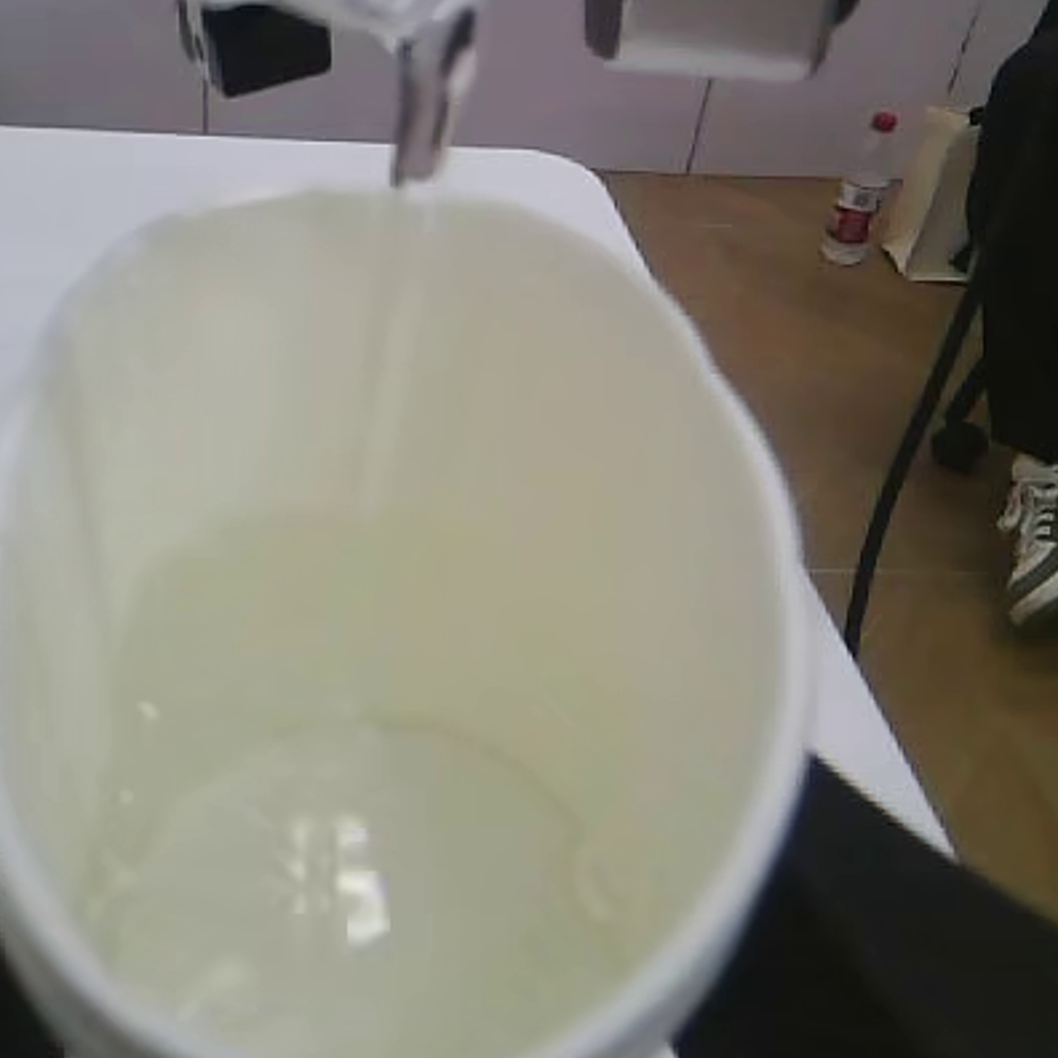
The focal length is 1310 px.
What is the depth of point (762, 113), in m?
2.305
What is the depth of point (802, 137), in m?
2.338
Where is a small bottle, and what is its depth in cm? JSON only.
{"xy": [861, 196], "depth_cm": 217.4}
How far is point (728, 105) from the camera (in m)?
2.290
